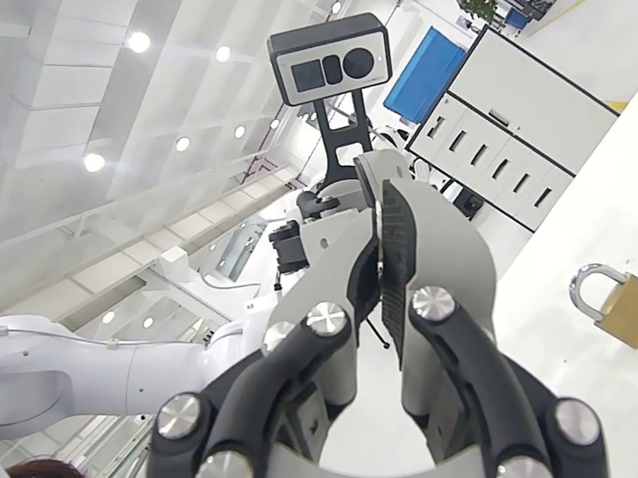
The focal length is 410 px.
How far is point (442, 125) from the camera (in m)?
1.944
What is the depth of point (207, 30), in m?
4.191
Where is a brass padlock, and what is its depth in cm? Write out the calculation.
Location: (632, 306)
Edges: (598, 327), (630, 273)
Size in the image = √((630 - 598)² + (327 - 273)²) = 63 px
Real size ≈ 4.2 cm
Depth = focal length × real size / size in the image = 410 × 4.2 / 63 = 27.3 cm
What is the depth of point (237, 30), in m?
4.639
